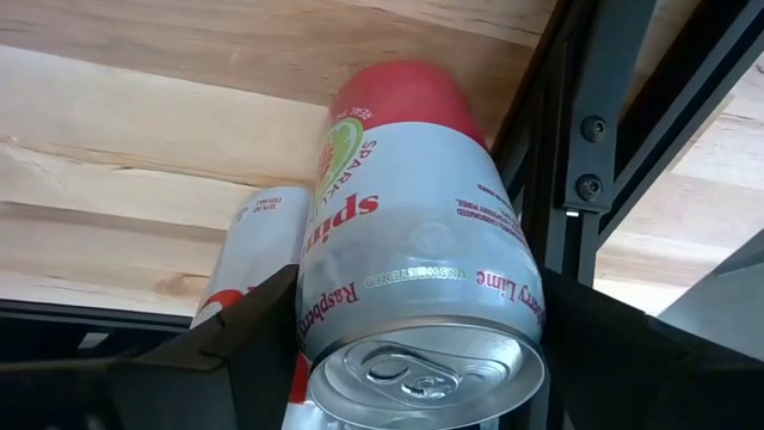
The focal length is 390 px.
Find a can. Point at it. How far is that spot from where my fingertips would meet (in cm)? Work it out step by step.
Where the fingertips would meet: at (426, 280), depth: about 10.9 cm
Can: at (420, 298), depth: about 7.5 cm
Forward = object depth - fingertip depth = 7.5 - 10.9 = -3.4 cm
Right of the fingertips: about -0.4 cm
Down from the fingertips: about -0.2 cm
Distance = sqrt(forward^2 + right^2 + down^2) = sqrt((-3.4)^2 + (-0.4)^2 + (-0.2)^2) = 3.4 cm
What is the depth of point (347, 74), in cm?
16.0
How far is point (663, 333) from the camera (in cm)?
6.7
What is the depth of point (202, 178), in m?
0.194
